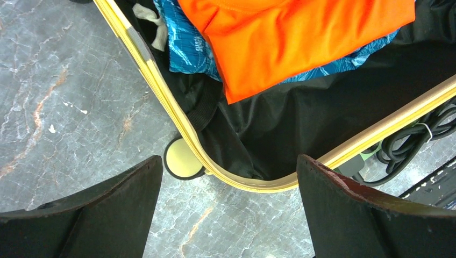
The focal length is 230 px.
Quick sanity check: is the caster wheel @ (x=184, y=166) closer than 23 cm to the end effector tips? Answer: Yes
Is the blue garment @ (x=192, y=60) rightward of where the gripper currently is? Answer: No
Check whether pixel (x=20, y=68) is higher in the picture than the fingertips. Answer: Yes
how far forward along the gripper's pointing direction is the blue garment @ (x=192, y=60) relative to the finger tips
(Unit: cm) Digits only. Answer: 14.0
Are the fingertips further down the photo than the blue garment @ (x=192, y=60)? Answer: Yes
